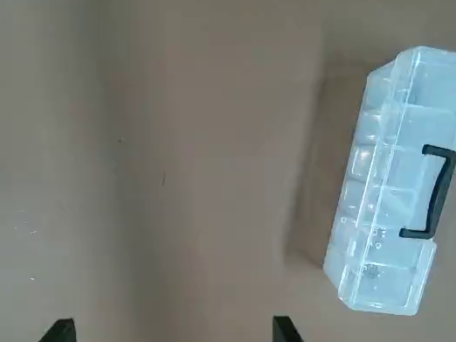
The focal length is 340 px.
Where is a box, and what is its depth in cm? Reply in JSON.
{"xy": [399, 182], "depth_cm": 48.3}
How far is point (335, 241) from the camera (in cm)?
57.0
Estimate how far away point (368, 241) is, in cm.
49.1
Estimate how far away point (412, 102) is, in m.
0.503
